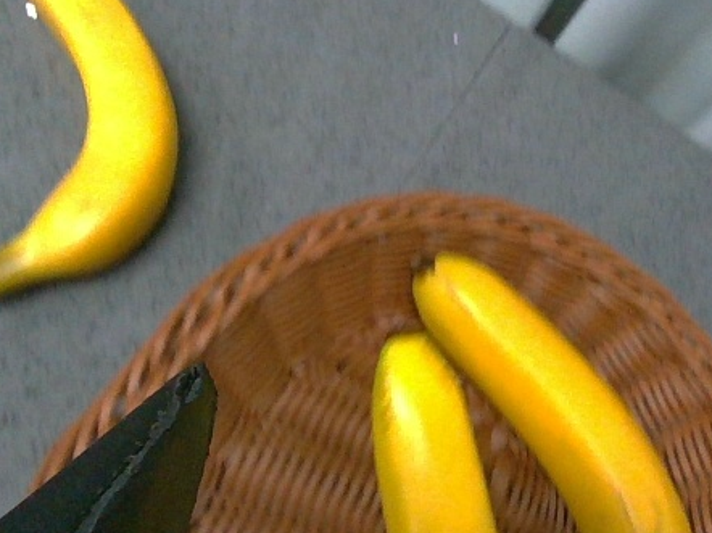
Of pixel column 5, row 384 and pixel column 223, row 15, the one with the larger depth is pixel column 223, row 15.
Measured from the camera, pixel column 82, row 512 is 3 in away.
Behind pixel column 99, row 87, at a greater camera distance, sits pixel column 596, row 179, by 4 in.
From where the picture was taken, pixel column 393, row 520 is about 8 in away.
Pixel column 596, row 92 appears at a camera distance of 16 in.
